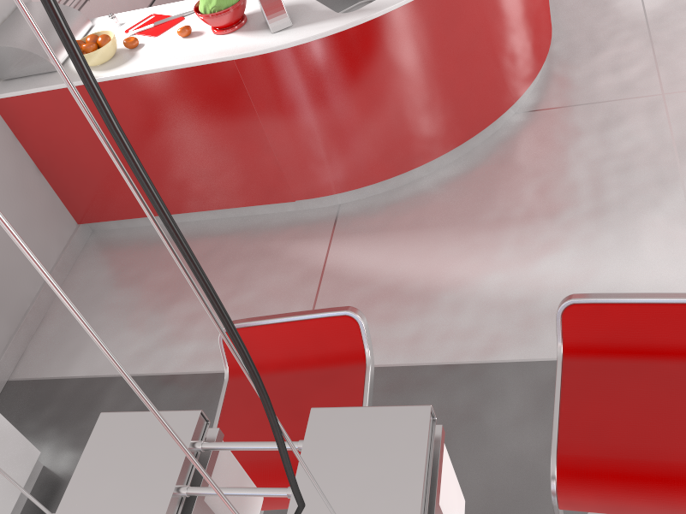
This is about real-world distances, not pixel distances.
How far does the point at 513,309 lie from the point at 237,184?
143 centimetres

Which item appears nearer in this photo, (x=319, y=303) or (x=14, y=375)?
(x=319, y=303)

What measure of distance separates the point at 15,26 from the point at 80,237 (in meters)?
1.06

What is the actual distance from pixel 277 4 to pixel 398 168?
0.90 metres

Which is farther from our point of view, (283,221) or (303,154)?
(283,221)

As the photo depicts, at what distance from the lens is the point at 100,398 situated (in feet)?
10.3

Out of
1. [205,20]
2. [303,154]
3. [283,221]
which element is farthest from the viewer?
[283,221]

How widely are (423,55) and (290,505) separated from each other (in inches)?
110

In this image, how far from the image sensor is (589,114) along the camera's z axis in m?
3.54

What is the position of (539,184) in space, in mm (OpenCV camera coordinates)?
(864, -319, 3298)

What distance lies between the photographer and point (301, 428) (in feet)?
6.02

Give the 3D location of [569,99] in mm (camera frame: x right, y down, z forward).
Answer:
(1105, -770, 3662)

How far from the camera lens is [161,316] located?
3.39 metres

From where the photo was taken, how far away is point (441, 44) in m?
3.15

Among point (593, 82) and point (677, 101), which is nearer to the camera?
point (677, 101)

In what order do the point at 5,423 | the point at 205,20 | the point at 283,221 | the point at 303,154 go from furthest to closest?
1. the point at 283,221
2. the point at 303,154
3. the point at 205,20
4. the point at 5,423

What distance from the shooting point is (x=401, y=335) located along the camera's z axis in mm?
2921

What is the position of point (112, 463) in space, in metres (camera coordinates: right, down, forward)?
(-0.19, 0.17, 0.64)

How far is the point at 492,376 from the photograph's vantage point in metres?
2.67

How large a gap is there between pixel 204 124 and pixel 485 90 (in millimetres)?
1266

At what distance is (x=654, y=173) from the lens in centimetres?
315

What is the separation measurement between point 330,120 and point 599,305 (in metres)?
1.78

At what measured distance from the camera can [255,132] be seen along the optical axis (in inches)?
130
